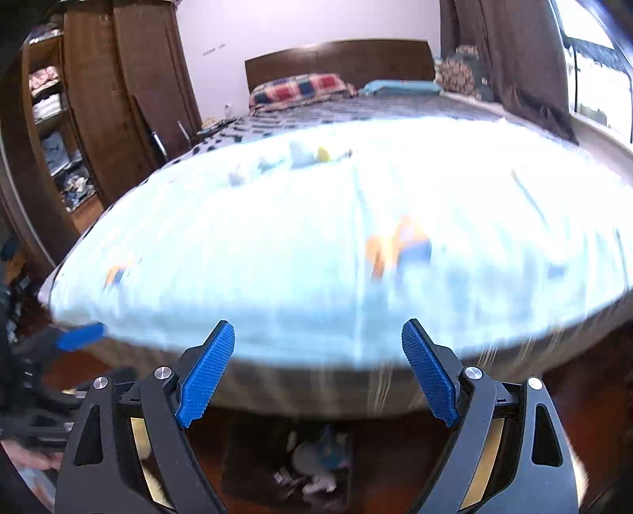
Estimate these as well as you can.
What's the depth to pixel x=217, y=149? about 0.626 m
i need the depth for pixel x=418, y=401 about 0.172 m
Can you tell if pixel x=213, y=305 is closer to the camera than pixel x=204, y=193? yes
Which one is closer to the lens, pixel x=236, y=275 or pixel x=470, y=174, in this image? pixel x=236, y=275
